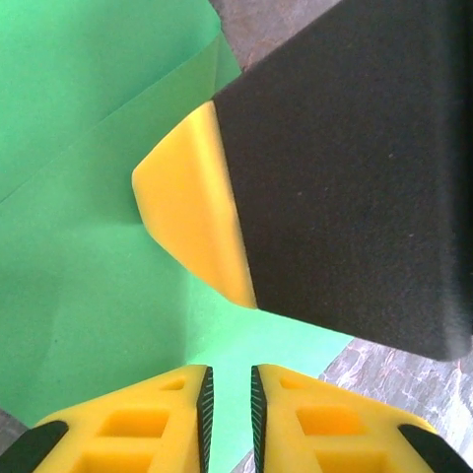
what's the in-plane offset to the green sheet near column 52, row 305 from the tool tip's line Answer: Left by 40 mm / up by 21 mm
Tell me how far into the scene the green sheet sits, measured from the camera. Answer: 85 mm
